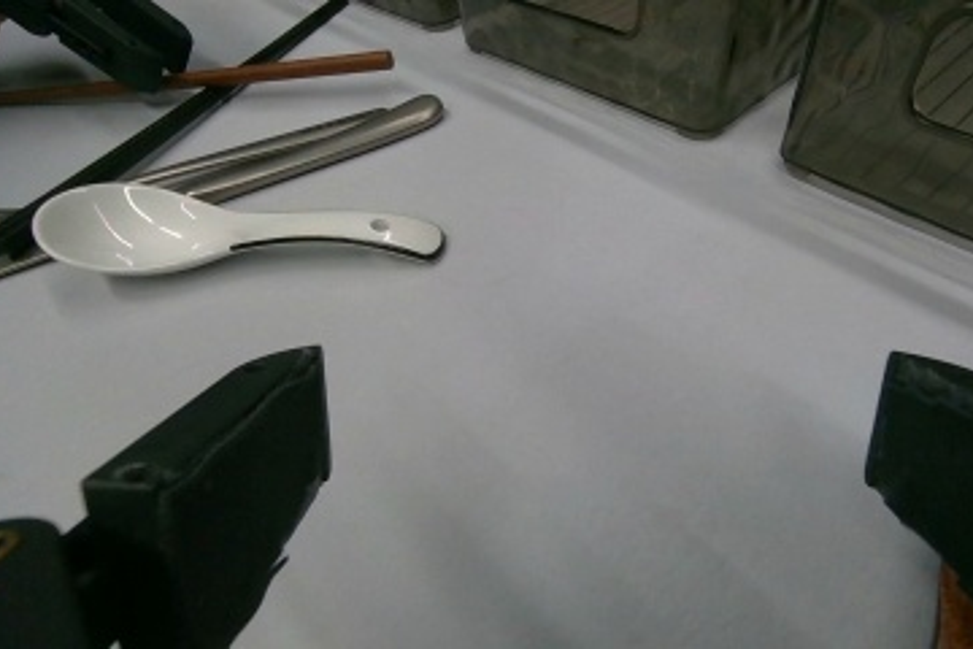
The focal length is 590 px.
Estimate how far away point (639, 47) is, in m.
0.218
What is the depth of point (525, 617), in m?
0.120
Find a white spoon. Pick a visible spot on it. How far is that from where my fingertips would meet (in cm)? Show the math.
Where the fingertips would meet: at (583, 370), depth: about 11.2 cm
White spoon: at (117, 228), depth: about 19.9 cm
Forward = object depth - fingertip depth = 19.9 - 11.2 = 8.7 cm
Right of the fingertips: about -15.2 cm
Down from the fingertips: about -4.2 cm
Distance = sqrt(forward^2 + right^2 + down^2) = sqrt(8.7^2 + (-15.2)^2 + (-4.2)^2) = 18.0 cm
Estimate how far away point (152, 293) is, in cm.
19.7
